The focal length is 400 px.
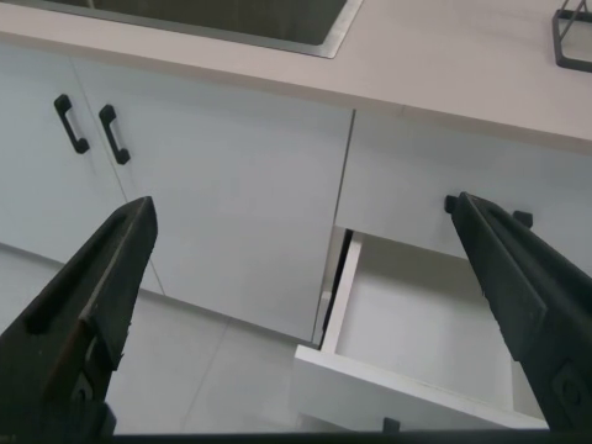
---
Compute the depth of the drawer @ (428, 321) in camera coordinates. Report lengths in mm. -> 718 millimetres.
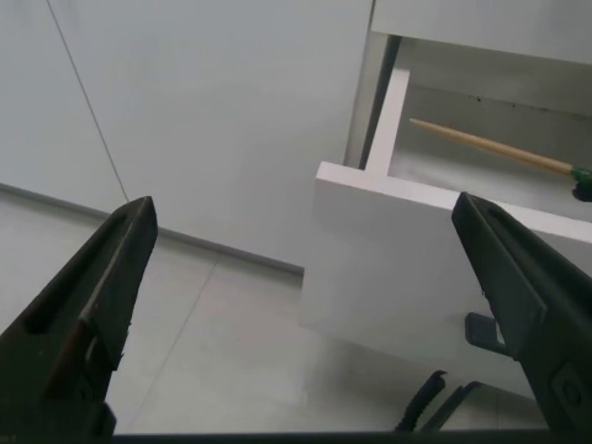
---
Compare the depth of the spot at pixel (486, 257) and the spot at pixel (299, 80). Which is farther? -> The spot at pixel (299, 80).
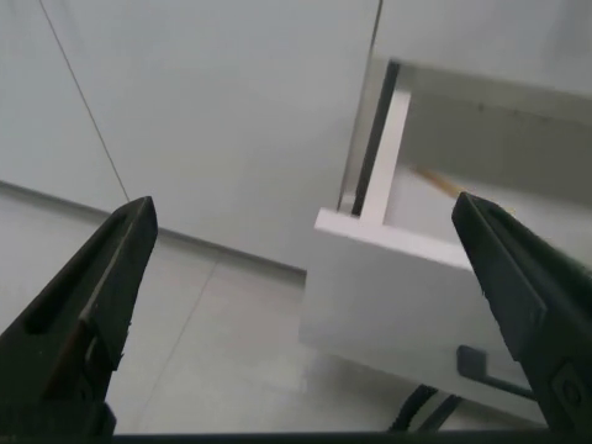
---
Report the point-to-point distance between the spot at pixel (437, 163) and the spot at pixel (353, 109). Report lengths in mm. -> 172 millimetres.
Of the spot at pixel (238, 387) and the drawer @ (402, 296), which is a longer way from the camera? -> The spot at pixel (238, 387).
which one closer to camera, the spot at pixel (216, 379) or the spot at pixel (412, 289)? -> The spot at pixel (412, 289).
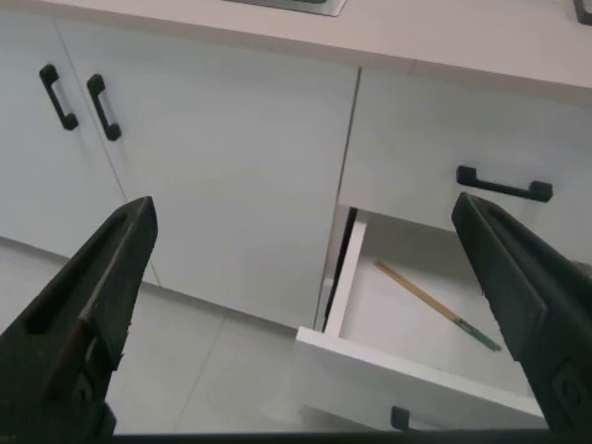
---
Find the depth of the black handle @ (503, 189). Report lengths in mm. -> 460 millimetres.
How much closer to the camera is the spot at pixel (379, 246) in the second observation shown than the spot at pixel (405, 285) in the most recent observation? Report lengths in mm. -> 411 millimetres.
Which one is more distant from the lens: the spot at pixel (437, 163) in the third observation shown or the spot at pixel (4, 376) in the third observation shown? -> The spot at pixel (437, 163) in the third observation shown.
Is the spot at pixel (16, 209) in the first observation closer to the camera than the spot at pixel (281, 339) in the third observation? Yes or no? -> No.
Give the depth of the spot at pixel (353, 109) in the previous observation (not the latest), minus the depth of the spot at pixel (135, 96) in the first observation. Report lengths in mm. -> -71 millimetres.
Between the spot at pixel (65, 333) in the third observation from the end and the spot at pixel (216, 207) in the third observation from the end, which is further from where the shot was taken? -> The spot at pixel (216, 207) in the third observation from the end.
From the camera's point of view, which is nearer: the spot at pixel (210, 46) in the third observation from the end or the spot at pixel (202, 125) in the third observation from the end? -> The spot at pixel (210, 46) in the third observation from the end.
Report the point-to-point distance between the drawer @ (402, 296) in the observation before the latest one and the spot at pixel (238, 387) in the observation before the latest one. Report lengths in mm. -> 464 millimetres.
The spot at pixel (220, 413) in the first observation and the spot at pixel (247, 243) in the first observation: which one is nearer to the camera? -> The spot at pixel (247, 243) in the first observation.
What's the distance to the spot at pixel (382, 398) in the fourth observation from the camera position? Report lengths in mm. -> 500 millimetres.
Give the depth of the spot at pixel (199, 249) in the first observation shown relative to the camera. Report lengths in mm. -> 762 millimetres.
